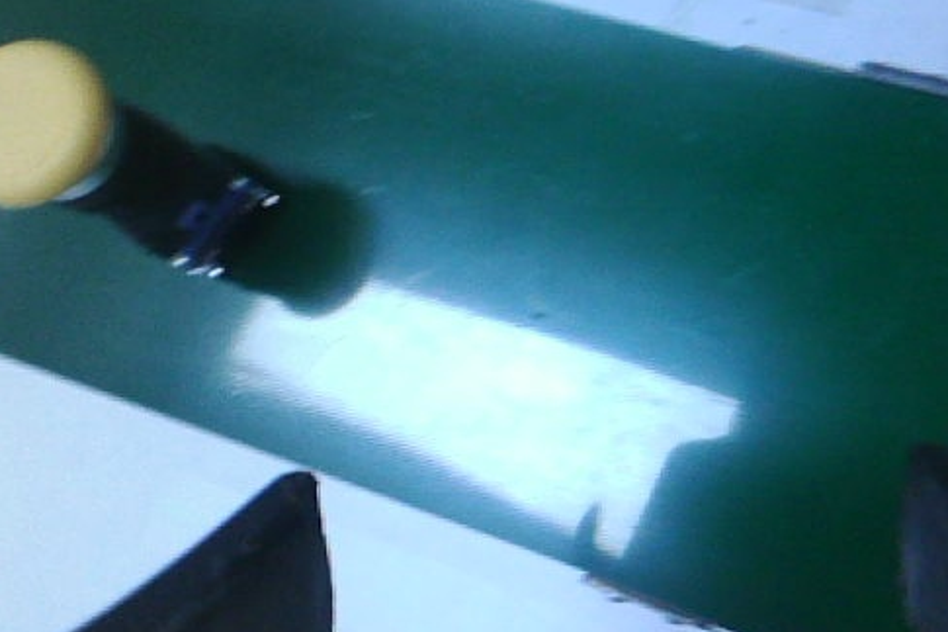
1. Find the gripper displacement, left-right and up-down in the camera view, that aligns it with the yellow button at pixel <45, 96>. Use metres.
left by 0.12 m, up by 0.03 m
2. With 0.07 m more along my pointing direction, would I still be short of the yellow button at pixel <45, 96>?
yes
